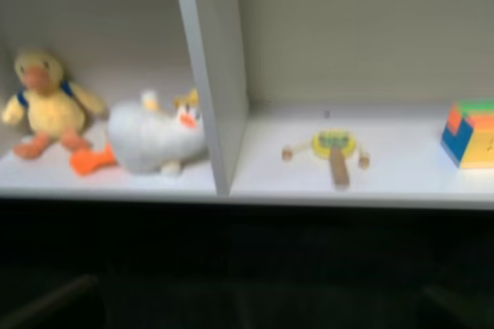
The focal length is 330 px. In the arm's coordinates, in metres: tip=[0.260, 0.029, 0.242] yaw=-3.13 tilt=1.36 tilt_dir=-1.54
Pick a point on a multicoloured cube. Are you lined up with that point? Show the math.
Multicoloured cube: at (482, 133)
Going straight down, the gripper lands: below the image
Offset right in the image ≈ 0.206 m
Offset up in the image ≈ 0.233 m
Image right, in the arm's axes = (cos(yaw), sin(yaw)) = (cos(-3.13), sin(-3.13)) = (-1.000, -0.012)
Image up, in the arm's axes = (-sin(yaw), cos(yaw)) = (0.012, -1.000)
Move = offset right * image right + offset up * image up = 0.206 * (-1.000, -0.012) + 0.233 * (0.012, -1.000) = (-0.203, -0.235) m
Goal = tip + move = (0.260, 0.029) + (-0.203, -0.235) = (0.057, -0.206) m
Distance to move = sqrt((-0.203)^2 + (-0.235)^2) = 0.311 m
Lined up (within 0.02 m)? 0.311 >= 0.02, so no
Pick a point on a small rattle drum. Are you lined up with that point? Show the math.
Small rattle drum: at (331, 150)
Going straight down, the gripper lands: below the image
Offset right in the image ≈ 0.062 m
Offset up in the image ≈ 0.266 m
Image right, in the arm's axes = (cos(yaw), sin(yaw)) = (cos(-3.13), sin(-3.13)) = (-1.000, -0.012)
Image up, in the arm's axes = (-sin(yaw), cos(yaw)) = (0.012, -1.000)
Move = offset right * image right + offset up * image up = 0.062 * (-1.000, -0.012) + 0.266 * (0.012, -1.000) = (-0.059, -0.267) m
Goal = tip + move = (0.260, 0.029) + (-0.059, -0.267) = (0.201, -0.238) m
Distance to move = sqrt((-0.059)^2 + (-0.267)^2) = 0.273 m
Lined up (within 0.02 m)? 0.273 >= 0.02, so no
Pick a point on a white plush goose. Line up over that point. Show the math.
White plush goose: at (148, 134)
Going straight down, the gripper lands: below the image
Offset right in the image ≈ -0.131 m
Offset up in the image ≈ 0.235 m
Image right, in the arm's axes = (cos(yaw), sin(yaw)) = (cos(-3.13), sin(-3.13)) = (-1.000, -0.012)
Image up, in the arm's axes = (-sin(yaw), cos(yaw)) = (0.012, -1.000)
Move = offset right * image right + offset up * image up = -0.131 * (-1.000, -0.012) + 0.235 * (0.012, -1.000) = (0.134, -0.233) m
Goal = tip + move = (0.260, 0.029) + (0.134, -0.233) = (0.394, -0.204) m
Distance to move = sqrt(0.134^2 + (-0.233)^2) = 0.269 m
Lined up before the move (within 0.02 m)? 0.269 >= 0.02, so no
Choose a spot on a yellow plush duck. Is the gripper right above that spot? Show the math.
Yellow plush duck: at (46, 99)
Going straight down, the gripper lands: below the image
Offset right in the image ≈ -0.292 m
Offset up in the image ≈ 0.330 m
Image right, in the arm's axes = (cos(yaw), sin(yaw)) = (cos(-3.13), sin(-3.13)) = (-1.000, -0.012)
Image up, in the arm's axes = (-sin(yaw), cos(yaw)) = (0.012, -1.000)
Move = offset right * image right + offset up * image up = -0.292 * (-1.000, -0.012) + 0.330 * (0.012, -1.000) = (0.296, -0.326) m
Goal = tip + move = (0.260, 0.029) + (0.296, -0.326) = (0.556, -0.297) m
Distance to move = sqrt(0.296^2 + (-0.326)^2) = 0.440 m
Lined up (within 0.02 m)? 0.440 >= 0.02, so no
